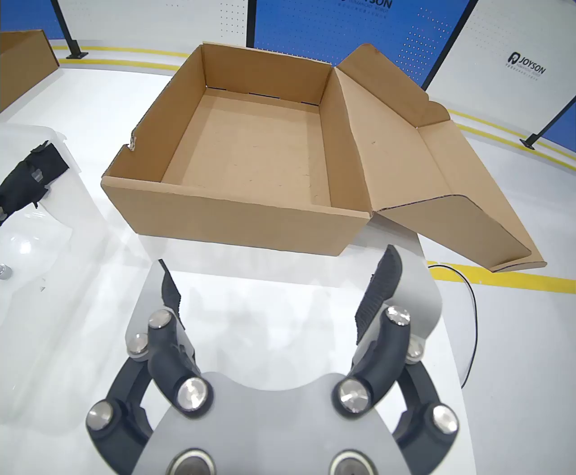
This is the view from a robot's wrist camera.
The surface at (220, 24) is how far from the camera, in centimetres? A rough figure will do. Approximately 137 centimetres.
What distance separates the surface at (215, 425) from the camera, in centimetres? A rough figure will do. Somewhere near 5 centimetres.
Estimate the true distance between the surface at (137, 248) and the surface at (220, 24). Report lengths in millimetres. About 1873 millimetres, straight-line.
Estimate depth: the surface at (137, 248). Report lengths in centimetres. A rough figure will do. It's roughly 20 centimetres from the lens.
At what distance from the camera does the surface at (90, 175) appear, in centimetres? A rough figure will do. Somewhere near 24 centimetres.
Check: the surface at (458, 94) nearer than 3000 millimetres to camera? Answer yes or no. yes
